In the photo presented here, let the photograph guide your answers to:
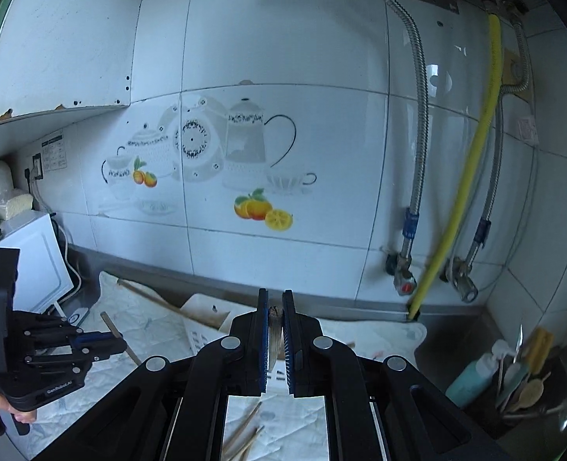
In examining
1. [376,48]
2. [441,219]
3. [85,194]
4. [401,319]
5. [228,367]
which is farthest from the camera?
[85,194]

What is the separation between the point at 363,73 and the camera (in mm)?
284

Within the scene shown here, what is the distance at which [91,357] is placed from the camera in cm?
14.3

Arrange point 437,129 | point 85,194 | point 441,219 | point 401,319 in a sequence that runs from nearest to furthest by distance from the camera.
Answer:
1. point 437,129
2. point 441,219
3. point 401,319
4. point 85,194

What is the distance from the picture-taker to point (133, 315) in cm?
47.3

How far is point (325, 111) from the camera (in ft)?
1.043

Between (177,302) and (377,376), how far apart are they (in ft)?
1.673

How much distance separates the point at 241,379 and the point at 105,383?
0.462 m

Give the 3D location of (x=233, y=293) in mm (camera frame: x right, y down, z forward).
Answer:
(-96, 122, 448)

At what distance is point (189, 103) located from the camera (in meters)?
0.340

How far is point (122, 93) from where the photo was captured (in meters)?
0.322

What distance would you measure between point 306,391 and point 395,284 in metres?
0.320

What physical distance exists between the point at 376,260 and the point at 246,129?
0.306 metres

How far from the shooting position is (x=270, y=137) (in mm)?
347

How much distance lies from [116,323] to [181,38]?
0.617m

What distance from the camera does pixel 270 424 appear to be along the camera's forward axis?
0.292 meters

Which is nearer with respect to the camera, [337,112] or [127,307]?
[337,112]

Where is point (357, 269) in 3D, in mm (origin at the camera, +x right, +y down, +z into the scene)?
(131, 68, 409)

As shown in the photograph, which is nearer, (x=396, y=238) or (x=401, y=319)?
(x=396, y=238)

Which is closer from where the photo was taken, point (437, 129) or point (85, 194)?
point (437, 129)

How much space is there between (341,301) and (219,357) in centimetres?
39.6

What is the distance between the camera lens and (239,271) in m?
0.454

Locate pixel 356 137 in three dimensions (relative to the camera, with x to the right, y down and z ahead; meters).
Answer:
(0.108, -0.137, 0.325)
